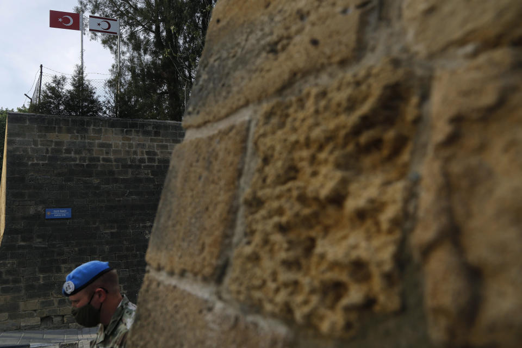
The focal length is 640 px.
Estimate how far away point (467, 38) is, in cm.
167.8
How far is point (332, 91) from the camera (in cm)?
174.5
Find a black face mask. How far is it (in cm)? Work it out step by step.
Pixel: (87, 314)
Edges: (73, 316), (99, 312)
Size in pixels = sqrt((99 - 73)^2 + (316 - 312)^2) = 26 px
True size ≈ 12.1 cm
Depth = focal length * true size / size in pixels = 640 * 12.1 / 26 = 297.8 cm
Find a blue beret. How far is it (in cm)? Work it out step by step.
Pixel: (84, 276)
Edges: (61, 291), (107, 262)
Size in pixels = sqrt((107 - 61)^2 + (291 - 262)^2) = 54 px
True size ≈ 24.9 cm
Depth = focal length * true size / size in pixels = 640 * 24.9 / 54 = 295.1 cm
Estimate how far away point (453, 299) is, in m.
1.656
